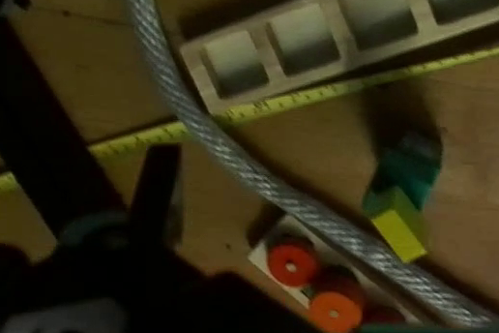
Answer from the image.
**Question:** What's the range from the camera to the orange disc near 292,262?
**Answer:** Somewhere near 49.3 centimeters.

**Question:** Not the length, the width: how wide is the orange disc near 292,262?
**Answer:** 3.5 centimeters wide.

